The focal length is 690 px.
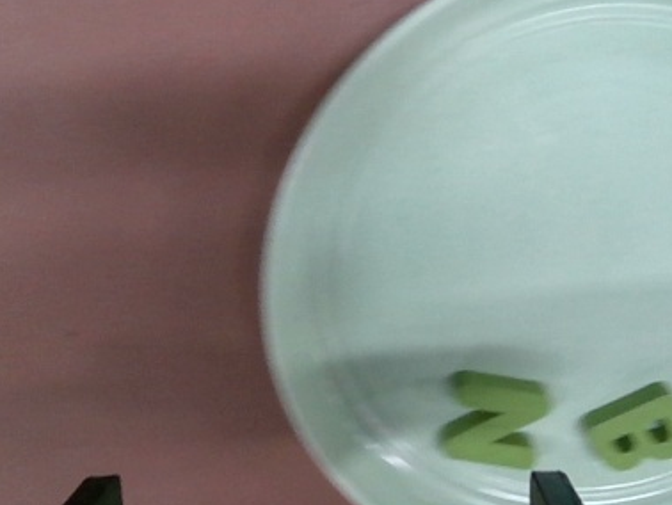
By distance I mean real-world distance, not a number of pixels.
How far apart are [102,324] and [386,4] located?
0.451 ft

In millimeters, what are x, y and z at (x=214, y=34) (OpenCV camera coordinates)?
(-35, -63, 199)

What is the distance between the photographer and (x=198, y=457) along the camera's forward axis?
0.811ft

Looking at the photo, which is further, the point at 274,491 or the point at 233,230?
the point at 274,491

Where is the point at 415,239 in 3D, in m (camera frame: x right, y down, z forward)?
(0.024, -0.004, 0.210)

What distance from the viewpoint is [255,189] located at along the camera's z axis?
0.21 metres

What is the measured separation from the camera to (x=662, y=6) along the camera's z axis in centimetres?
17.9

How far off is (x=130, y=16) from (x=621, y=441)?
0.20 metres

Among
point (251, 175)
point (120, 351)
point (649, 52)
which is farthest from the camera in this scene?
point (120, 351)

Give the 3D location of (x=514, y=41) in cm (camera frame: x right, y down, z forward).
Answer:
(5.0, -5.9, 18.7)

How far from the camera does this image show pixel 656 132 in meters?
0.19

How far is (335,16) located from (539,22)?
2.24 inches

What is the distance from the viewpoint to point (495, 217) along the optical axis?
20.6 centimetres

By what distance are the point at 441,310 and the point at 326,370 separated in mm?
41

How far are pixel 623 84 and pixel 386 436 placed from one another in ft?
0.43

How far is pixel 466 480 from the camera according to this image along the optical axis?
9.05 inches

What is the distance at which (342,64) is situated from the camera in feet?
0.65

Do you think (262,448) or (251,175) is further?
(262,448)

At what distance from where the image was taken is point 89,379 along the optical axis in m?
0.24

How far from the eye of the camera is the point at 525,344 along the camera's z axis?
219 mm

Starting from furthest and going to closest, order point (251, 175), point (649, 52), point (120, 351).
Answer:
point (120, 351) > point (251, 175) > point (649, 52)

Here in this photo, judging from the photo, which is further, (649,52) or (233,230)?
(233,230)

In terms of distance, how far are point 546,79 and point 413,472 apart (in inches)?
5.15
